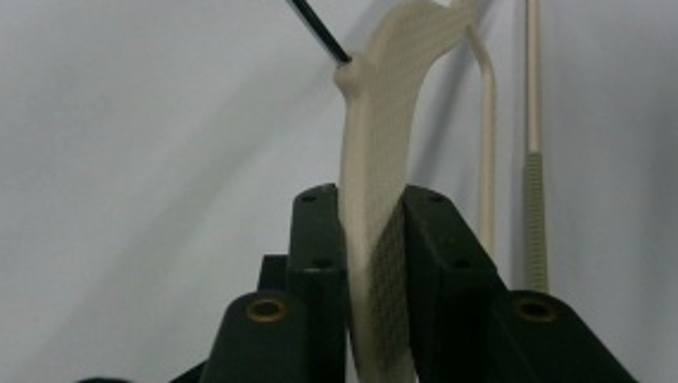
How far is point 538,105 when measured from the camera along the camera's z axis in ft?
0.79

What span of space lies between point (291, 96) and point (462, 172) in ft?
0.25

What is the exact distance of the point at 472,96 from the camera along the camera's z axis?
0.24 m

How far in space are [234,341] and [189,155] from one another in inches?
5.09

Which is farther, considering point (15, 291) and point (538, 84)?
point (538, 84)

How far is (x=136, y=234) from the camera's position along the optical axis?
161mm

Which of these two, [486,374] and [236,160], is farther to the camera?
[236,160]

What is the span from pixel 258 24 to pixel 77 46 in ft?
0.24

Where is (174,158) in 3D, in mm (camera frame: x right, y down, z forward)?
(-58, -12, 179)

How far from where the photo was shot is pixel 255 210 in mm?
177

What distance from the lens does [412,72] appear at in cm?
12.5

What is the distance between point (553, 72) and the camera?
26.0 centimetres

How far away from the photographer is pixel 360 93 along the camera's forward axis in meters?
0.10

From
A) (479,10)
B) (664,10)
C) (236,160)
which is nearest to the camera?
(236,160)

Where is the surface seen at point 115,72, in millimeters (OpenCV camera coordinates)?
(-84, -45, 192)

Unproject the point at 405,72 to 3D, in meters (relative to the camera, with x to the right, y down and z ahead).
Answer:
(0.015, -0.027, 0.118)

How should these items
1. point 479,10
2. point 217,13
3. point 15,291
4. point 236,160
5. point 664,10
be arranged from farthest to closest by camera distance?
point 664,10 > point 479,10 > point 217,13 > point 236,160 > point 15,291

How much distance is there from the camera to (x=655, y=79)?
0.924ft

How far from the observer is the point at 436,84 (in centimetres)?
23.3

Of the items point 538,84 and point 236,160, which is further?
point 538,84

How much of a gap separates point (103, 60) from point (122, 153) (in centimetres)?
4.4

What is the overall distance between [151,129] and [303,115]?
58 millimetres

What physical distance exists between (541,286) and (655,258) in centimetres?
6.2
